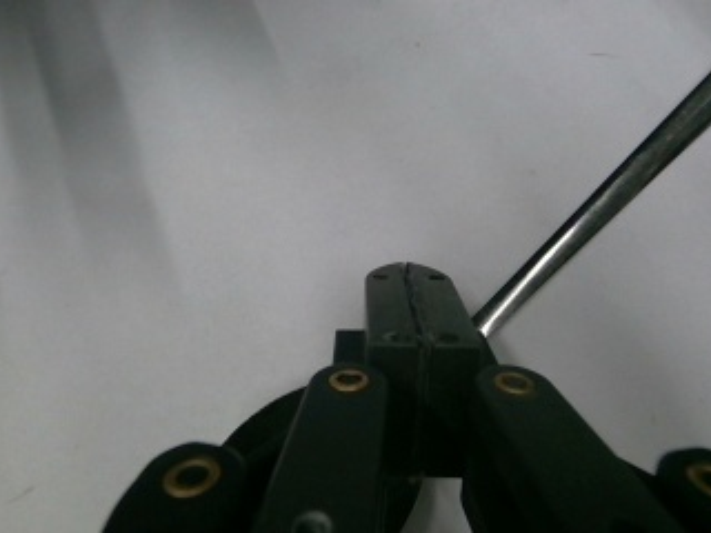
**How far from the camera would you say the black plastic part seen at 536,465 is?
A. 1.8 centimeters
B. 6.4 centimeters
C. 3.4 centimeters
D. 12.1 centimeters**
B

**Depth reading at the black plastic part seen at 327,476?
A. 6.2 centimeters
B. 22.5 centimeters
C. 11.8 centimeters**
A

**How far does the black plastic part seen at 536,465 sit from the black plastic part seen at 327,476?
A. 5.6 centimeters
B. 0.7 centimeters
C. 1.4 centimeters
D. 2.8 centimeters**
D

